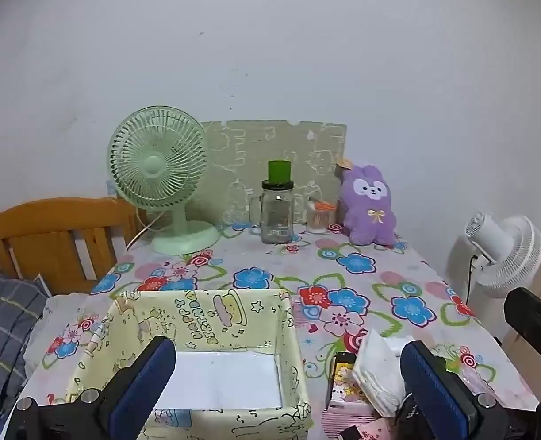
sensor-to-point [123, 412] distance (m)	0.058
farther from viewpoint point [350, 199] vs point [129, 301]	point [350, 199]
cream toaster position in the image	No cream toaster in view
